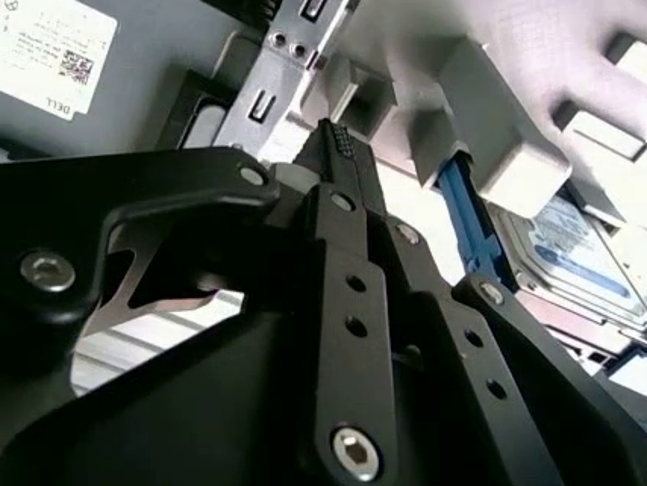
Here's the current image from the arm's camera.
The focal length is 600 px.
The actual distance between the point at (173, 417) and the point at (106, 124) is close to 16.3 centimeters.
Out of the point at (173, 417) and the point at (338, 146), closest to the camera is the point at (173, 417).
From where the picture was taken, the point at (106, 124) is about 20.7 centimeters away.
